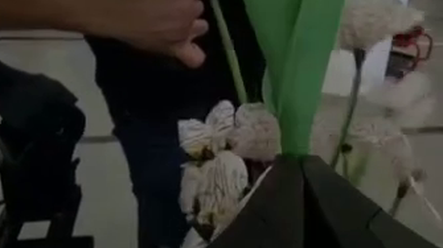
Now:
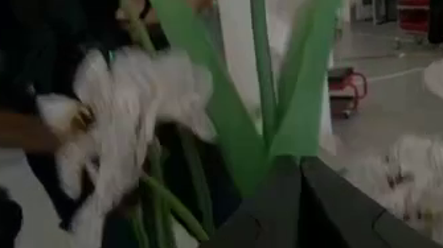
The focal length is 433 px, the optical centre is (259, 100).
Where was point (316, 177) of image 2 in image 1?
on the gripper
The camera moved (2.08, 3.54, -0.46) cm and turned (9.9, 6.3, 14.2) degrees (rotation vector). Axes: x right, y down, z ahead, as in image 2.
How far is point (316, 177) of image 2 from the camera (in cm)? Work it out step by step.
Same point in image 1: it moves with the camera, so can't triangulate
Depth ≈ 9.0 cm
